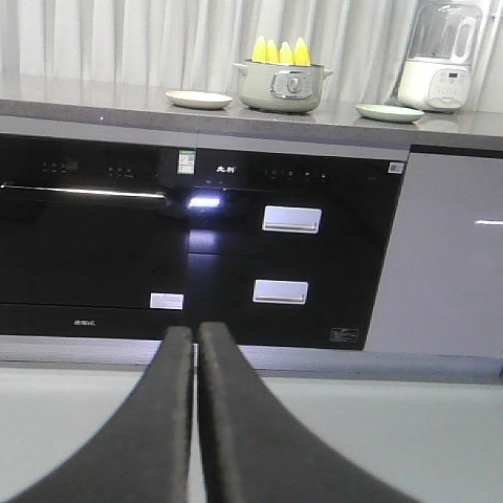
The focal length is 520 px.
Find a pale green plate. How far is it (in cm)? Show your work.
Location: (389, 111)
Edges: (357, 110), (421, 117)
Span in pixels = √((421 − 357)² + (117 − 110)²) = 64 px
Real span ≈ 17.9 cm
Depth = focal length × real span / span in pixels = 520 × 17.9 / 64 = 145.4 cm
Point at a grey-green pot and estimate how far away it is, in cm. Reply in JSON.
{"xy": [281, 88], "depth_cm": 145.1}
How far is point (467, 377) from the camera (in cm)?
174.1
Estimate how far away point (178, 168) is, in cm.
142.7
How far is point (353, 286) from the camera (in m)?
1.591
